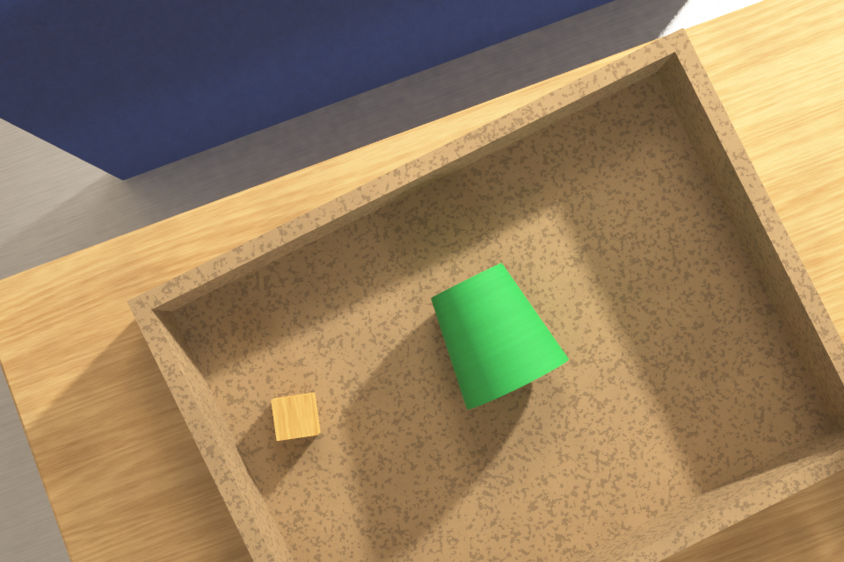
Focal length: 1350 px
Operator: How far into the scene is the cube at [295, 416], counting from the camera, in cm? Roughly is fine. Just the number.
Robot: 91
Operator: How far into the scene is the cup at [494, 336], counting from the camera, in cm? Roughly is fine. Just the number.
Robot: 87
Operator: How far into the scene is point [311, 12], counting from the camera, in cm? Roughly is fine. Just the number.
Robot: 127
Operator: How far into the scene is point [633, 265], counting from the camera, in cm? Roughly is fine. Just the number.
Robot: 94
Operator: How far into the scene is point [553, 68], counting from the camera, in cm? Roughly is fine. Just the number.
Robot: 176
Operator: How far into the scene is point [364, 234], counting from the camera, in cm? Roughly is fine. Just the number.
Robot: 94
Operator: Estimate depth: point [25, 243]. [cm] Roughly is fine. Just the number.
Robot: 175
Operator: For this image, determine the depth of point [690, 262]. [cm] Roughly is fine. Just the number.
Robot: 94
